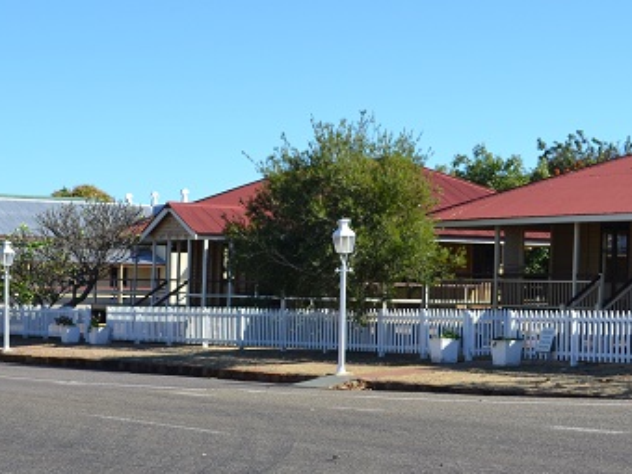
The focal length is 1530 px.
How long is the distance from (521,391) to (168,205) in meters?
18.8

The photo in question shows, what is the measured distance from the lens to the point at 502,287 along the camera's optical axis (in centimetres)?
3546

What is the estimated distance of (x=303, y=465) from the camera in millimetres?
11832

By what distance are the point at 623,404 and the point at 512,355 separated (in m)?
7.74

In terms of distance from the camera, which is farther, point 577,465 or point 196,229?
point 196,229

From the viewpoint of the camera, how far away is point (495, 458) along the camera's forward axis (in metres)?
12.2

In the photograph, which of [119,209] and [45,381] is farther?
[119,209]

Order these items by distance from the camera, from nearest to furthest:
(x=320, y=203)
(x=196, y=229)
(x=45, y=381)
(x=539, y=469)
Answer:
(x=539, y=469) < (x=45, y=381) < (x=320, y=203) < (x=196, y=229)

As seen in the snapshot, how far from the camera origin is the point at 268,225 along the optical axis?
30939mm

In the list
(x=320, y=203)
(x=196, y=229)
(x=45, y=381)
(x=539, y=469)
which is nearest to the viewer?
(x=539, y=469)

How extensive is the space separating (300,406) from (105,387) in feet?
16.6

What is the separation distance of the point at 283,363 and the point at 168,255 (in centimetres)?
1248

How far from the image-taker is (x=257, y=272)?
31.1 m

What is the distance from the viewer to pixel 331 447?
13201mm

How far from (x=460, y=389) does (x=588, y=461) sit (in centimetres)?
1147

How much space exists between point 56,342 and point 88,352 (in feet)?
14.9

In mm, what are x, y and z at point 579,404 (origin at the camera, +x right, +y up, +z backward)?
(3259, -2075, -19113)

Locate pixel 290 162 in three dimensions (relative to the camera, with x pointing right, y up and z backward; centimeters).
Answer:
(-51, 150, -3081)

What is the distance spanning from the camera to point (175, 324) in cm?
3550

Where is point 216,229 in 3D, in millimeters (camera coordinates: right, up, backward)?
(-2529, 189, -38872)

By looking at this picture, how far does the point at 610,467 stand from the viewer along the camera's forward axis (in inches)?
455

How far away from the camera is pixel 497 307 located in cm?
3297

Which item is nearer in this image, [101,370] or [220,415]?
[220,415]
